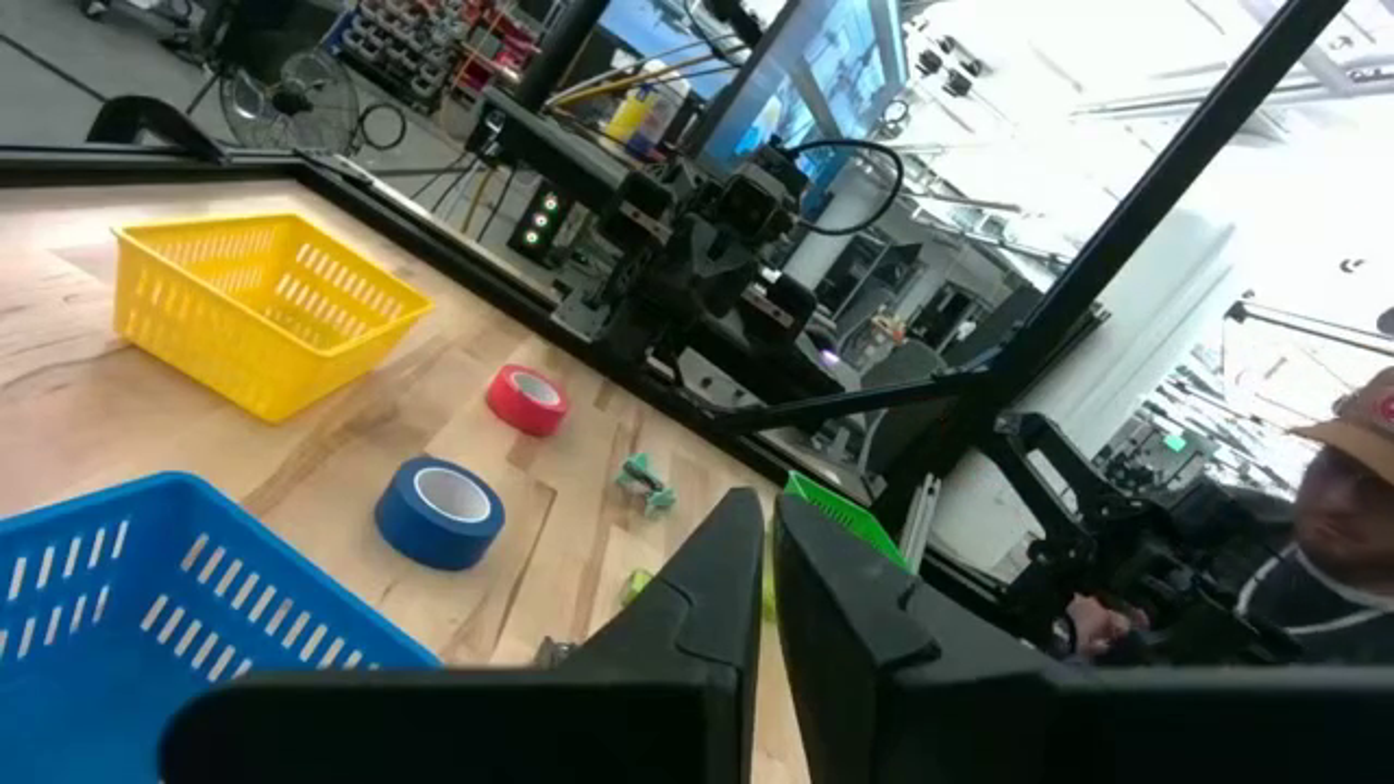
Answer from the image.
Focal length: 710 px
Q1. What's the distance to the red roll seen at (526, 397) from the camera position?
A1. About 59.8 cm from the camera.

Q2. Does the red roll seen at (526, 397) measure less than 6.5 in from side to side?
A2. yes

